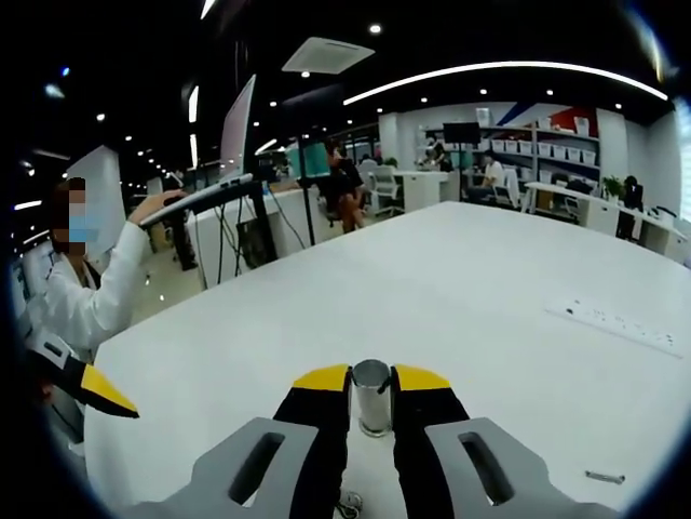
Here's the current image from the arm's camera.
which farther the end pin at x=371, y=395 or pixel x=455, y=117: pixel x=455, y=117
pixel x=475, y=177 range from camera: 4.1 m
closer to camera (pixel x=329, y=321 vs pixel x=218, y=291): pixel x=329, y=321
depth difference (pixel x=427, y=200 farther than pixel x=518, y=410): 3.0 m
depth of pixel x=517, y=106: 3.3 m
